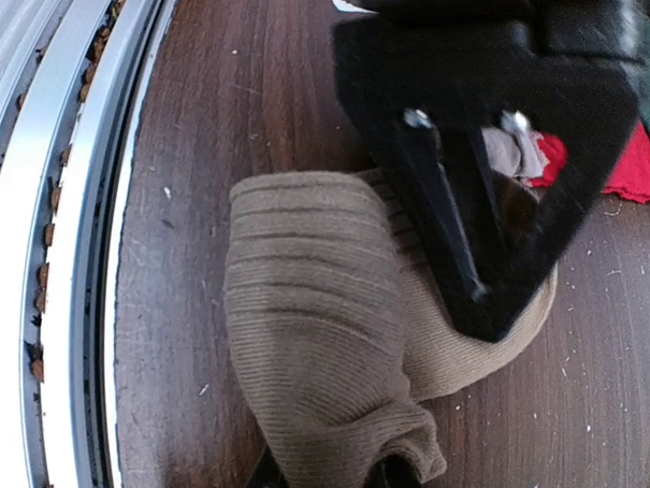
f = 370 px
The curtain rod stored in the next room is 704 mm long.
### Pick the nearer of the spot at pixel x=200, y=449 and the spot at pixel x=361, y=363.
the spot at pixel x=361, y=363

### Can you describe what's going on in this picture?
Tan, ribbed, sock-like fabric lies on a dark brown surface with a black gripper part reaching over it. Shiny metal rails with brown debris between them run along the left side, and some red and grayish cloth shows at the right.

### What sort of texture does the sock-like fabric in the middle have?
Ribbed, with fine knitted lines

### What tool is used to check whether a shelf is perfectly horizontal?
A spirit level

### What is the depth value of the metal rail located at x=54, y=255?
approximately 9.6 centimetres

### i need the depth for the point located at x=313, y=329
approximately 7.3 centimetres

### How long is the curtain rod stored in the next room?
704 mm

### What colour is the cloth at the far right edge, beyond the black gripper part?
The cloth there is red.

